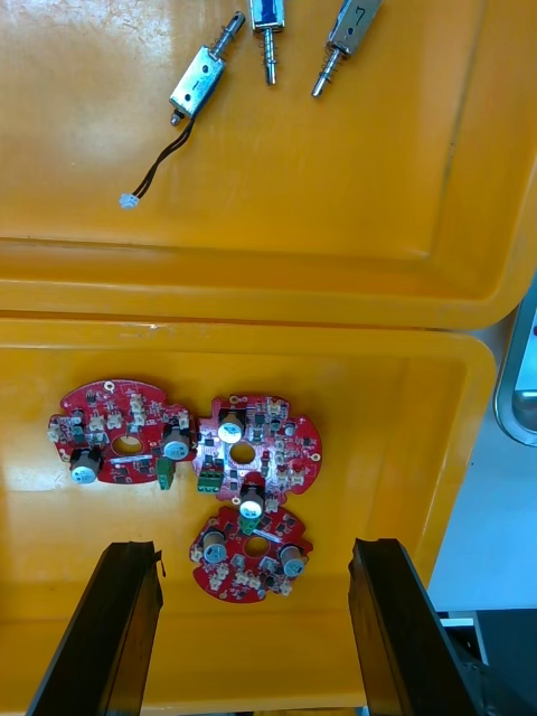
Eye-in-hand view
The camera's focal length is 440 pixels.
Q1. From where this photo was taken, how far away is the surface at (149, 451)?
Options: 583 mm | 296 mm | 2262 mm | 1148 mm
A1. 296 mm

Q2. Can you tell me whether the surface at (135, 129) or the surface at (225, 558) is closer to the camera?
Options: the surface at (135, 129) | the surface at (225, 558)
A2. the surface at (135, 129)

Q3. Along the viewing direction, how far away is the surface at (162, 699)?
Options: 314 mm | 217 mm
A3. 314 mm

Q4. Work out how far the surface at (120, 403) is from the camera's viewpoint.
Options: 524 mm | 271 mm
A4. 271 mm

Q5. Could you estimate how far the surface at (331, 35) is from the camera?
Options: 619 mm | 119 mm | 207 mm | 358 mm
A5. 207 mm

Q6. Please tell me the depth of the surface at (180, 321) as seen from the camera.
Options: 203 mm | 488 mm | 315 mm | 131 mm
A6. 203 mm

